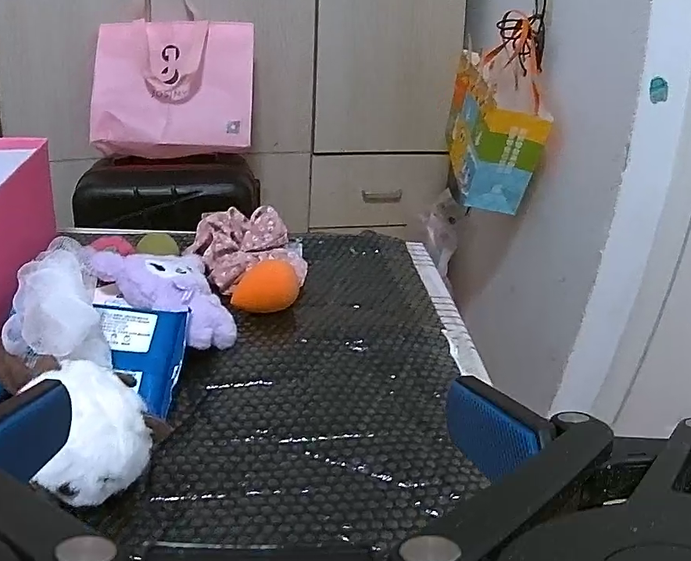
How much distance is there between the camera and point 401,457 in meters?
0.336

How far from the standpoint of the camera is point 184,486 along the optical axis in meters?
0.300

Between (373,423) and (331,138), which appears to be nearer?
(373,423)

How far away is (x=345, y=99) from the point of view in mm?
1256

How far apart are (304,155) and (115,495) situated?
1.090 m

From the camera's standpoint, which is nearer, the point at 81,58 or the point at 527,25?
the point at 527,25

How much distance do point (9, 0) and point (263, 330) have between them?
1.022 meters

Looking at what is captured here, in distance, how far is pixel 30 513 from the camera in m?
0.060

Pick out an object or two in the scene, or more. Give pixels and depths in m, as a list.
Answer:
- frilly pink scrunchie [241,242]: 0.506 m
- purple plush [170,294]: 0.401 m
- desk [327,384]: 0.390 m
- orange sponge [265,287]: 0.442 m

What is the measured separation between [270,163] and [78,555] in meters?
1.277

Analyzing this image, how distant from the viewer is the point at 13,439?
3.61 inches

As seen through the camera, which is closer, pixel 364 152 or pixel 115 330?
pixel 115 330

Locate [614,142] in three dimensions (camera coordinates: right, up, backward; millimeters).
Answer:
(388, 187, -749)

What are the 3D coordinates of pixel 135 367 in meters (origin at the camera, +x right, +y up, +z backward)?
(-0.132, -0.057, -0.351)

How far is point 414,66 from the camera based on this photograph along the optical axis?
4.119ft

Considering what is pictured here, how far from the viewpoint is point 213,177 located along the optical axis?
1075 mm

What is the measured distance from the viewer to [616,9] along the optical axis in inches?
27.79

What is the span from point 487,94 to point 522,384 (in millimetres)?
521
